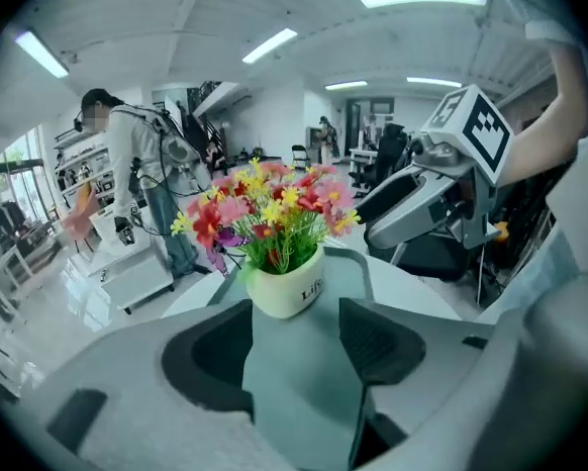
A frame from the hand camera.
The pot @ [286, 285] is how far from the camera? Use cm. Approx. 17 centimetres.
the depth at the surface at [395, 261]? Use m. Approx. 0.55 metres.
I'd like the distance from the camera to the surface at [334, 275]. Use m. Approx. 0.27 metres.
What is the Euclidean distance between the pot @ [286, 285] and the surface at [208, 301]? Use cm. Approx. 15 centimetres.
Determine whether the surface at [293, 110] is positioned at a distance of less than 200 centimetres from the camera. No.
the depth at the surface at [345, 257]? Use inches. Approx. 12 inches.
